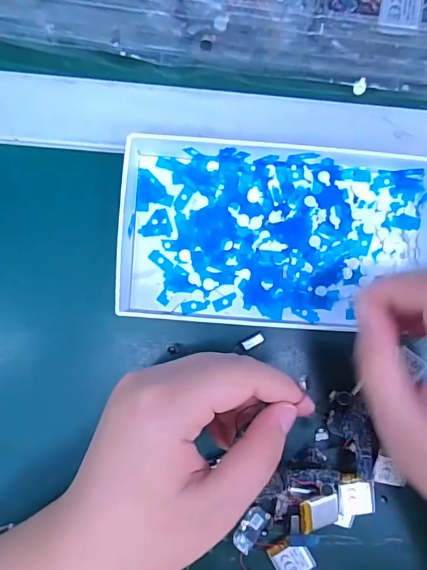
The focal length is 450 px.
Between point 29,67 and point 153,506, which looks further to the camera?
point 29,67

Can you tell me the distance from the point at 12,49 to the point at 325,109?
7.42 inches

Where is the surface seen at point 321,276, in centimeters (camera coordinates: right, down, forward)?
(6.4, -0.5, 26.2)

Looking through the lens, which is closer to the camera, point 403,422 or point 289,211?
point 403,422

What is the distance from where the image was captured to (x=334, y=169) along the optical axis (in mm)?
265

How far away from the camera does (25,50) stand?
281 mm

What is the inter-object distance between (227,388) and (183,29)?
0.19 meters

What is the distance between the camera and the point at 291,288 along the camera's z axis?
0.26 metres

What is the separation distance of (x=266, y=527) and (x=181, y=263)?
0.16m

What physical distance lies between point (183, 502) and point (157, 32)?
23.6 cm

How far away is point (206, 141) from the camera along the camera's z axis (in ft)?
0.84

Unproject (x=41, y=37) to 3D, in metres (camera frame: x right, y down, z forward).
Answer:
(-0.096, -0.138, 0.269)

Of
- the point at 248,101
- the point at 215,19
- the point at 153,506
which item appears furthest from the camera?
the point at 248,101

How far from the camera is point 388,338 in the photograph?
0.19 meters

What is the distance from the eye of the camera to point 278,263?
0.26 m

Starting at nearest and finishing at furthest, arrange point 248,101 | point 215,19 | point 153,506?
point 153,506
point 215,19
point 248,101

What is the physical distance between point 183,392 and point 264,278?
115 mm

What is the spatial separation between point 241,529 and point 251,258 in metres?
0.16

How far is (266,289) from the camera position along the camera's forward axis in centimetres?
26.3

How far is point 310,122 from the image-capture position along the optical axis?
275mm

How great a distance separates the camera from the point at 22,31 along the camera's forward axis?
267 mm

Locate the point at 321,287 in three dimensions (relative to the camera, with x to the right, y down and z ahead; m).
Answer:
(0.065, 0.002, 0.263)

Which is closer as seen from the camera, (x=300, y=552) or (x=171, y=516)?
(x=171, y=516)
